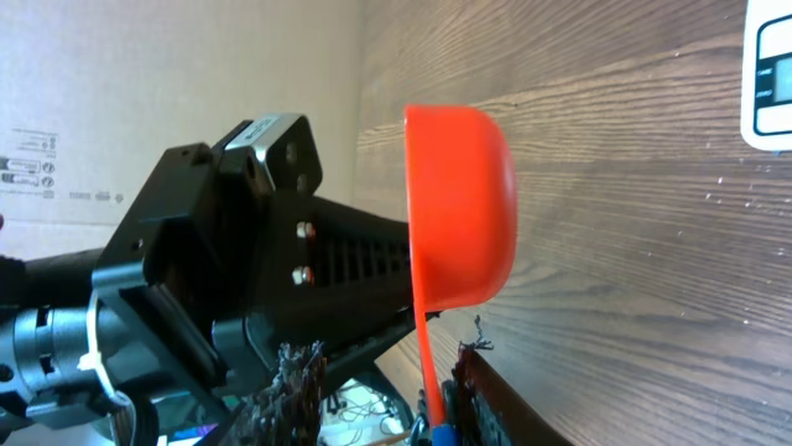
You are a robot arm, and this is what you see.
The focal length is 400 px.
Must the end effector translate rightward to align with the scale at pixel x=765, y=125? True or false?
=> true
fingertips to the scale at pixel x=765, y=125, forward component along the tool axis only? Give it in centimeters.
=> about 13 centimeters
